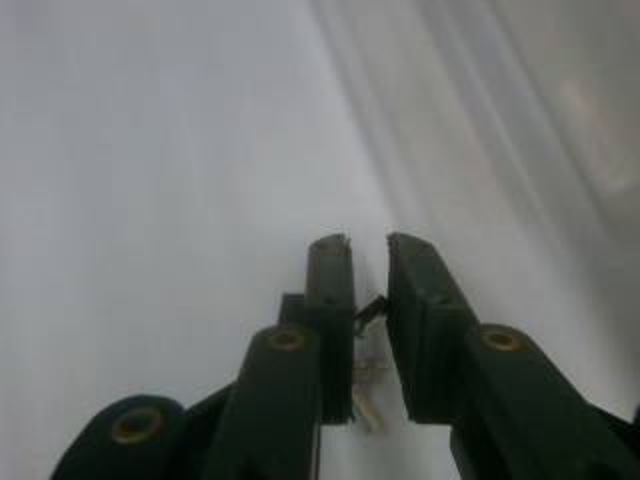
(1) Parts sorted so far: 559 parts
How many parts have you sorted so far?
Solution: You have sorted 559 parts so far.
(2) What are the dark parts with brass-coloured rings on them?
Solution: They are the jointed fingers of your own gripper.
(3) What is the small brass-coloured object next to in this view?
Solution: It is between the two dark gripper fingers, over the pale surface.
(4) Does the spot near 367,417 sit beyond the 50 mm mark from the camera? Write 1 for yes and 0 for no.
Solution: 1
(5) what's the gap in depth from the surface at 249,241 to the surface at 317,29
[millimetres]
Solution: 24
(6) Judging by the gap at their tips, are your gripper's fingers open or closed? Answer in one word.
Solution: Open
